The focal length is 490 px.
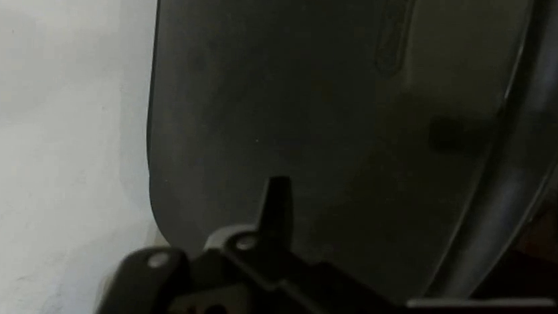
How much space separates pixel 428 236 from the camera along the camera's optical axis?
21.5cm

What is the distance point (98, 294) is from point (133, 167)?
129 mm

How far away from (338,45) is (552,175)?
4.35 inches

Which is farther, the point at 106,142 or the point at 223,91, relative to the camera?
the point at 106,142

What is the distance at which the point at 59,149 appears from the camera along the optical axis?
0.439m

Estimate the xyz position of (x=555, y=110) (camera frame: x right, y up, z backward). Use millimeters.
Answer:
(106, 18, -178)

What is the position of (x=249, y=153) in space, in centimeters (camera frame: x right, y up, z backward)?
(-1.6, 0.2, -28.7)

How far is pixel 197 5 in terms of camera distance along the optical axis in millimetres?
317

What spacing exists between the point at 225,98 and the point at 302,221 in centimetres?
8.9

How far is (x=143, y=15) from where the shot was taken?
453 mm

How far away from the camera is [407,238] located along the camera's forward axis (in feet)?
0.729

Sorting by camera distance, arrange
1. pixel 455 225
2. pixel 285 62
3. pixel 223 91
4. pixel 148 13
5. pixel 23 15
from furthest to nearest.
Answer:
pixel 148 13 → pixel 23 15 → pixel 223 91 → pixel 285 62 → pixel 455 225

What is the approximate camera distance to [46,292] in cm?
46.6

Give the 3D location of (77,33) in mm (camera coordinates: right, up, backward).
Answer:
(-164, 101, -424)

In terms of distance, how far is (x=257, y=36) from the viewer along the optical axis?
27.1 centimetres

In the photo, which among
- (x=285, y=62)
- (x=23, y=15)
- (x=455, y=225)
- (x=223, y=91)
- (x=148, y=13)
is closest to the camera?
(x=455, y=225)

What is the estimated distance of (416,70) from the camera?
0.204 metres

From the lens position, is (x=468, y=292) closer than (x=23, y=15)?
Yes

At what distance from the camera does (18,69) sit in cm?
40.3

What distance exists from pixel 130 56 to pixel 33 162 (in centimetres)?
11.9

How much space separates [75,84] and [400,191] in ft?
1.046

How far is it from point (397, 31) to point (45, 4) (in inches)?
12.19
